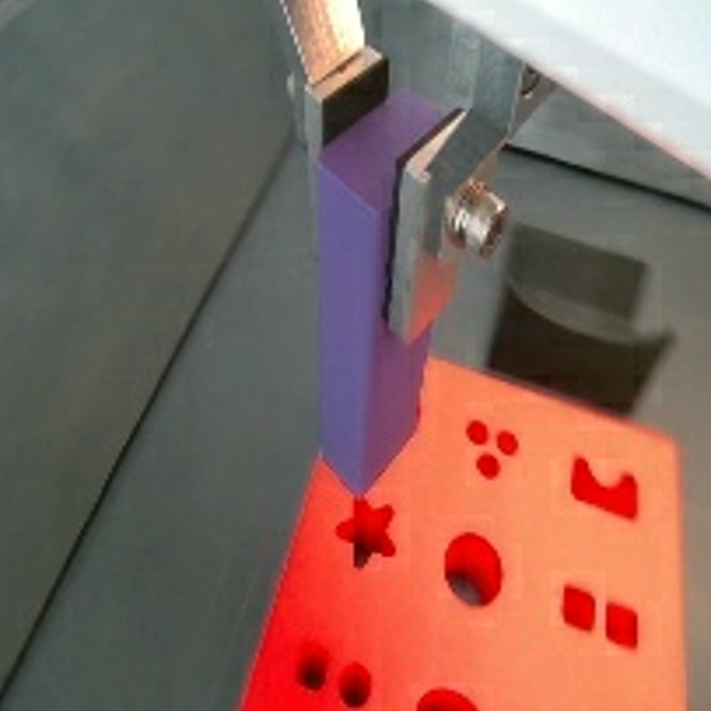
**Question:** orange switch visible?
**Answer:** Nope.

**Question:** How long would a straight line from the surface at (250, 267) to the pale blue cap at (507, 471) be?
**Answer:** I don't see any pale blue cap in this image.

